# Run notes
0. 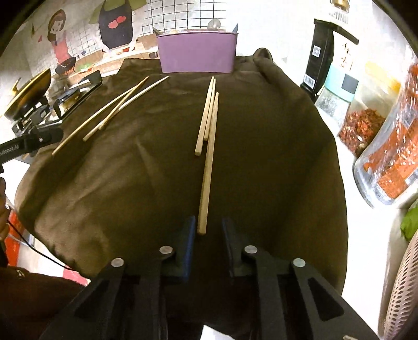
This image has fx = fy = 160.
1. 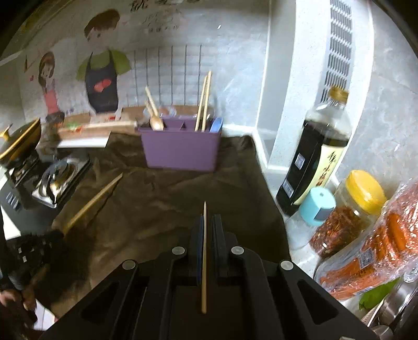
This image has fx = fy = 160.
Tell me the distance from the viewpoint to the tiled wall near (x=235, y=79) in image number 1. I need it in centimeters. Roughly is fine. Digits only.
39
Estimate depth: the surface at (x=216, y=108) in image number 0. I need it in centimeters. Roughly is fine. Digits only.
22
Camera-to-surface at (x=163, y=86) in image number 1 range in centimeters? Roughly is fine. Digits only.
42
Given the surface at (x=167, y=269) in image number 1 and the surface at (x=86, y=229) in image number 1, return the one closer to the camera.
surface at (x=167, y=269) in image number 1
